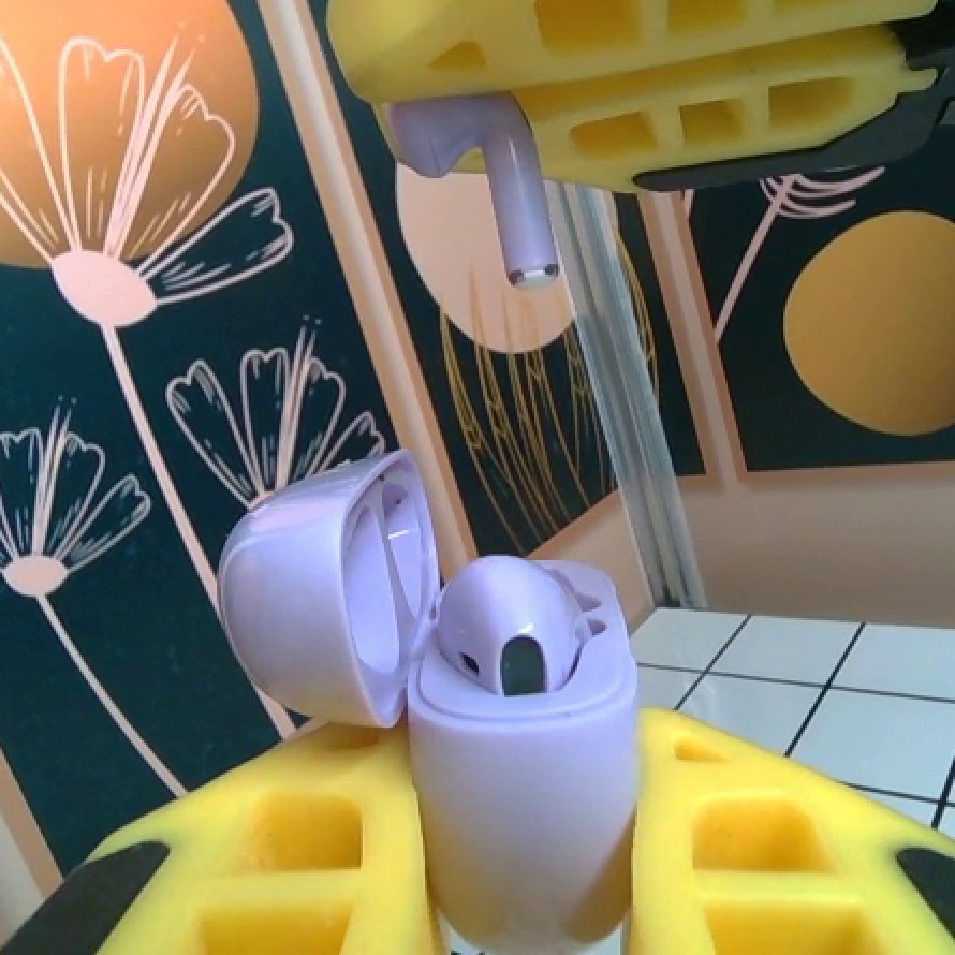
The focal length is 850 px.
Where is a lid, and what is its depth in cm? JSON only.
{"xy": [327, 580], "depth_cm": 7.0}
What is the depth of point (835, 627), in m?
0.699
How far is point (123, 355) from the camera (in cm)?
48.0
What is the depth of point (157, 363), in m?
0.495
